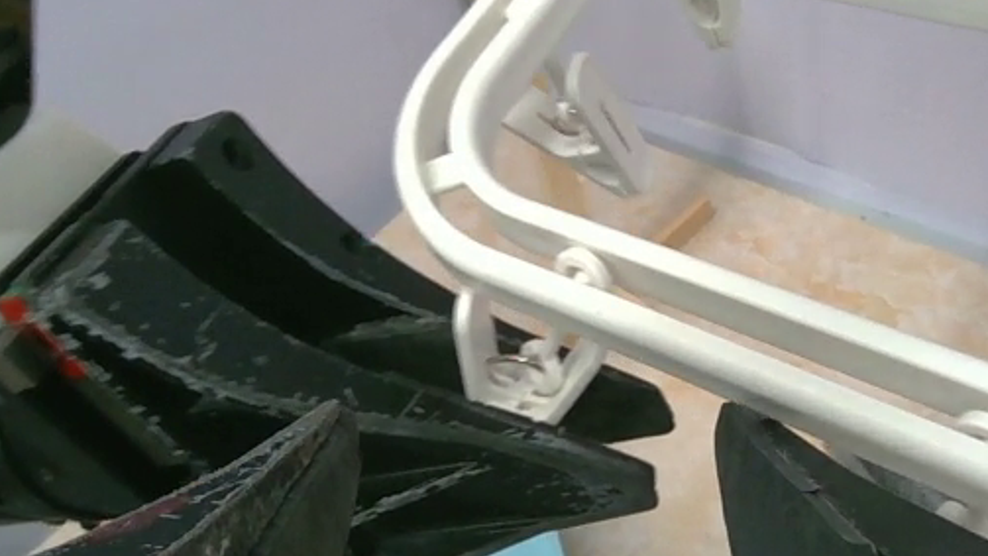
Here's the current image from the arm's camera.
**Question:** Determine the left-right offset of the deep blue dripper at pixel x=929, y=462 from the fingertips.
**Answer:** I don't see a deep blue dripper.

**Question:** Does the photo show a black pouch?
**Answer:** No

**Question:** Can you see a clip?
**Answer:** Yes

